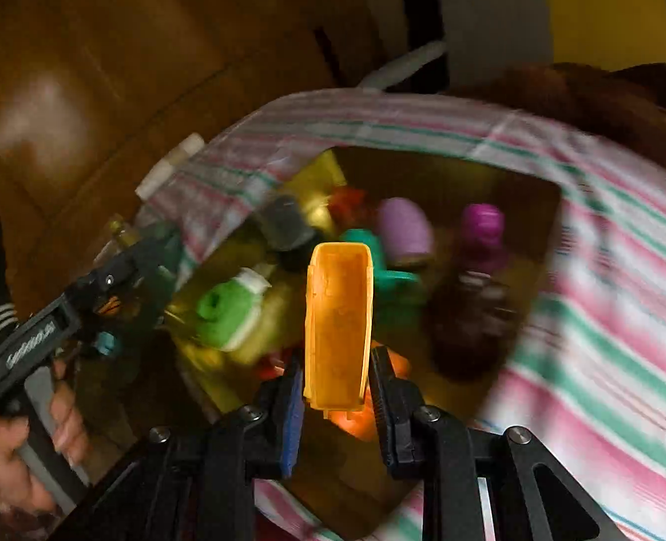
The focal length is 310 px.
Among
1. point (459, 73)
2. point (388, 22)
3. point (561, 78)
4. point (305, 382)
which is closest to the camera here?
point (305, 382)

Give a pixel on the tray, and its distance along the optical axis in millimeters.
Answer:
[528,205], 223 millimeters

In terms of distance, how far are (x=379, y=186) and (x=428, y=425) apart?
0.309 m

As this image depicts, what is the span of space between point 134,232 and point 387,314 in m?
0.460

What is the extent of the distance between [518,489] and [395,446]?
0.035 metres

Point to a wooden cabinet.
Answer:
[66,100]

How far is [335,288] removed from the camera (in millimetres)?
126

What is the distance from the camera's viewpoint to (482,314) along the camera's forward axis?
0.166 meters

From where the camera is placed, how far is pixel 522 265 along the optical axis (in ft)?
0.708

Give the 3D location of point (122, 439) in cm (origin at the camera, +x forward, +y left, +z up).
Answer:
(26.3, 25.7, -20.3)

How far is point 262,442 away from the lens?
0.070 m

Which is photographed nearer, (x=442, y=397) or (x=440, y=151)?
(x=442, y=397)

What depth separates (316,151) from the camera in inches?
18.70

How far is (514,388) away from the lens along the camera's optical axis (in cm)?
16.2

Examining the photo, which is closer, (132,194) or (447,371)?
(447,371)

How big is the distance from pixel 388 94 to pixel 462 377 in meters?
0.553

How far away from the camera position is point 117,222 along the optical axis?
414 millimetres

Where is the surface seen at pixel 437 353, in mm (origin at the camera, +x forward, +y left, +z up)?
(198, -72, -58)

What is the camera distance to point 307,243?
11.53 inches

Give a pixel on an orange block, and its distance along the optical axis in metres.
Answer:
(339, 318), 0.120 metres
